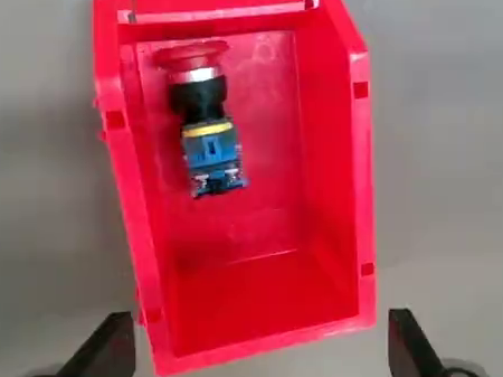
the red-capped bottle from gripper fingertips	10.1 cm
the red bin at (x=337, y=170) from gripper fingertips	8.5 cm
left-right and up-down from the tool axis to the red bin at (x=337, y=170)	right: 3.2 cm / up: 4.3 cm
